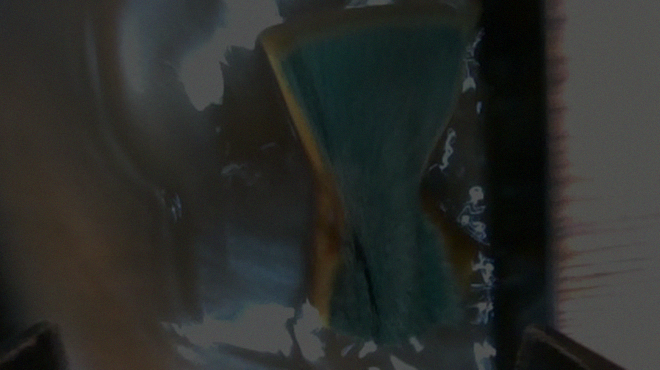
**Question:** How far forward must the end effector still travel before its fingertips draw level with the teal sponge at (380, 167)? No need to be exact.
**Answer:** approximately 6 cm

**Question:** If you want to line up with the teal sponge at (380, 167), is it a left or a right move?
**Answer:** right

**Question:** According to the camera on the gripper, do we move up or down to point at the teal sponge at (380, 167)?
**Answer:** up

